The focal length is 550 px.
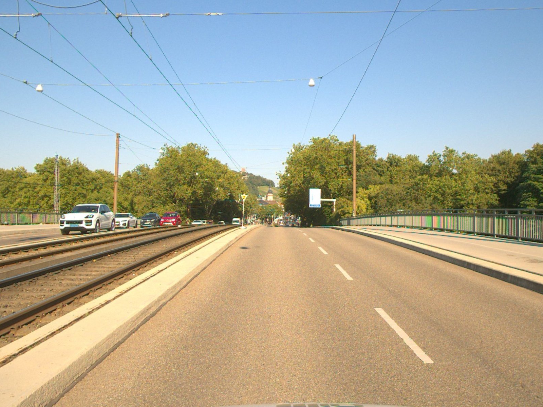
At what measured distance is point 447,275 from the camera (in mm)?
11783

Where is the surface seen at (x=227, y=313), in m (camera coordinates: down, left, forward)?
(1.43, 0.60, 7.52)

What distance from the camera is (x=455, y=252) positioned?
15686 mm

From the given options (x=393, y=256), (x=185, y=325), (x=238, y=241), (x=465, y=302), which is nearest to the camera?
(x=185, y=325)

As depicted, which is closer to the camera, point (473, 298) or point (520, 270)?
point (473, 298)

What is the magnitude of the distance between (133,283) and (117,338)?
336 cm

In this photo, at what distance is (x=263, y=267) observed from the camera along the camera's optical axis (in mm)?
12965

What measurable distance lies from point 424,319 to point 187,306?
3.40 meters

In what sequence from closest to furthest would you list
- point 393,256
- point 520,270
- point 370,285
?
point 370,285 → point 520,270 → point 393,256

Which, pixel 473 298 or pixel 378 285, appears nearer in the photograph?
pixel 473 298

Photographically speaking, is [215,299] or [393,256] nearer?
[215,299]

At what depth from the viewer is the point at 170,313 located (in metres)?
7.59

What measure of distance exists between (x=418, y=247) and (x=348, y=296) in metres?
10.3

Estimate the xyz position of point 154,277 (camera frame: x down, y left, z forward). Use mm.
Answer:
(1262, 2079, 9817)

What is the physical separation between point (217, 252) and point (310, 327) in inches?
348

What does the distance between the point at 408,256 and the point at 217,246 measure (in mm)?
5767

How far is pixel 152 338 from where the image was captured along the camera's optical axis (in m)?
6.34

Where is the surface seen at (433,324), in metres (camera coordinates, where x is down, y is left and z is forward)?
(1.49, -2.10, 7.02)

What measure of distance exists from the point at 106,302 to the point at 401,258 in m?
10.0

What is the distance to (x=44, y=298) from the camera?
8652 millimetres

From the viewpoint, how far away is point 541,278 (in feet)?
33.5

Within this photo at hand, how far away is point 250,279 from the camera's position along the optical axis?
10924 millimetres

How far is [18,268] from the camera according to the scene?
11.4 meters
